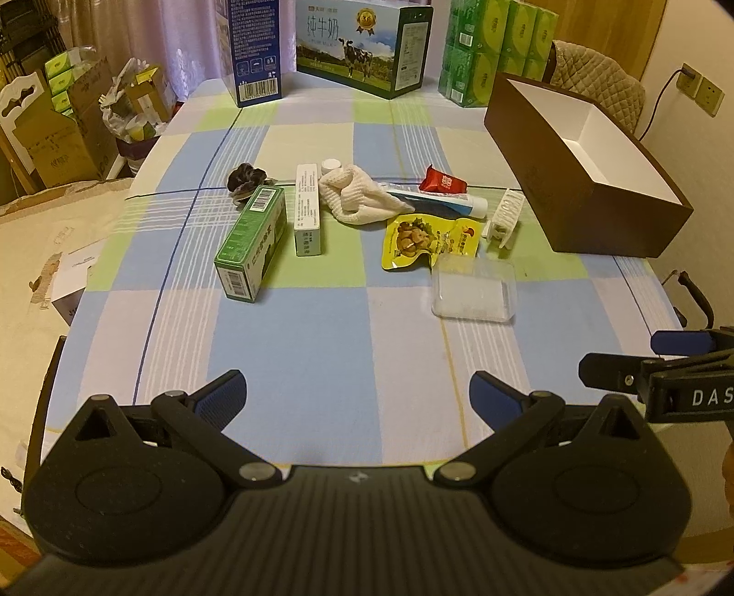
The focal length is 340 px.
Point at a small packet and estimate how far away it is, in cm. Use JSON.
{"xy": [411, 236], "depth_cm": 37.3}
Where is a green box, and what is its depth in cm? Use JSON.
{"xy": [243, 259], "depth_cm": 28.9}
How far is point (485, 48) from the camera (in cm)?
51.8
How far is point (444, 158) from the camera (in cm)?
50.0
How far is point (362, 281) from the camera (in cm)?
35.3
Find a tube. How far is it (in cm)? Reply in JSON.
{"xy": [470, 206], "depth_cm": 40.0}
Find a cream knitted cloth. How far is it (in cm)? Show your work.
Location: (355, 199)
Opposite edges: (345, 223), (376, 182)
Apparent size = sqrt((376 - 345)^2 + (223 - 182)^2) = 51 px
Real size: about 5.9 cm
Depth = focal length * real size / apparent size = 340 * 5.9 / 51 = 39.3 cm
